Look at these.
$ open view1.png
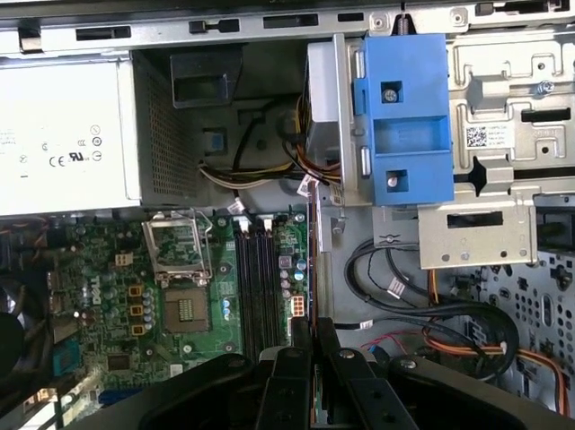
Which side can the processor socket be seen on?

left

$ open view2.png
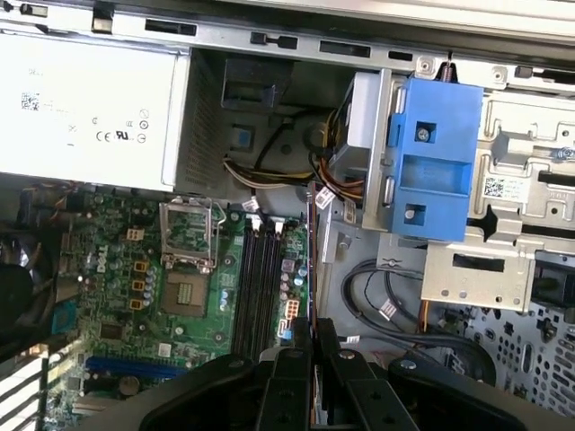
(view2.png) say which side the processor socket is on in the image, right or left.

left

